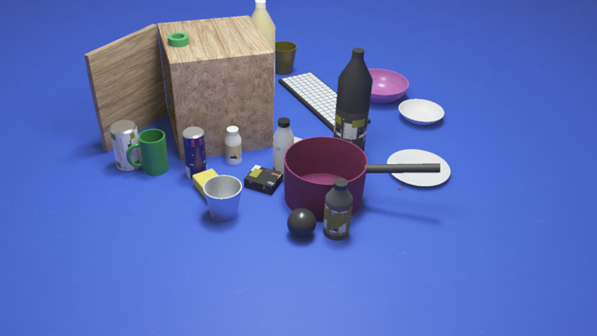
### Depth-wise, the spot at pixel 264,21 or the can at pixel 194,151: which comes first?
That's the can at pixel 194,151.

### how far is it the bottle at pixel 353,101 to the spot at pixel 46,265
approx 0.80 meters

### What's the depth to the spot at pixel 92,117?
About 1.66 meters from the camera.

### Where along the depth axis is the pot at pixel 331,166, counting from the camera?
Maybe 1.45 meters.

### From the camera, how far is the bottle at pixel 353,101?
Maybe 1.40 meters.

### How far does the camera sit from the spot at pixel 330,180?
Depth: 1.44 meters.

